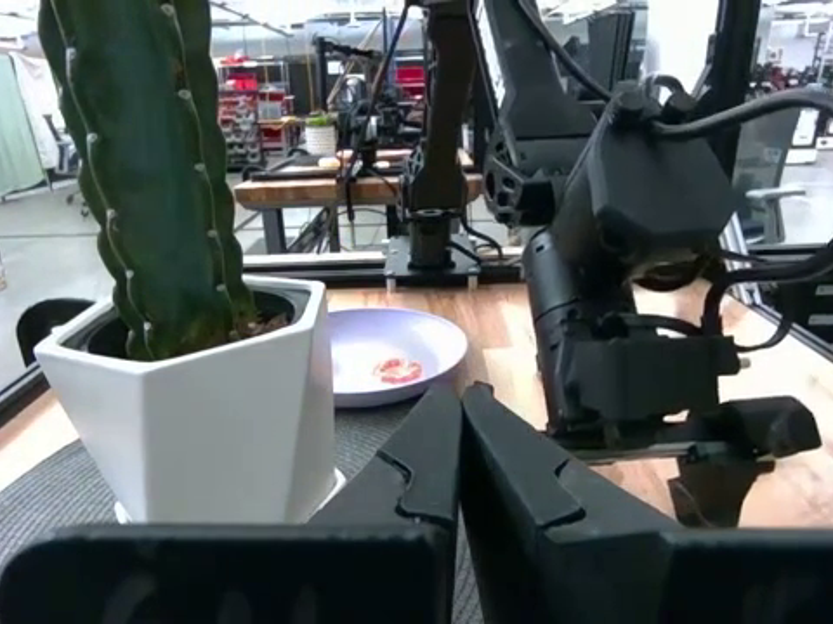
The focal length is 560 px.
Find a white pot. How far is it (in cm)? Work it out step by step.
Position in the image: (203, 425)
Opposite edges: (69, 418), (332, 393)
Span in pixels = √((332 − 69)² + (418 − 393)²) = 264 px
Physical span ≈ 12.6 cm
Distance = focal length × physical span ÷ span in pixels = 560 × 12.6 ÷ 264 = 26.7 cm
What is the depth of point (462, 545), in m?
0.31
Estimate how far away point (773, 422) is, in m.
0.26
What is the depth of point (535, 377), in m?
0.50
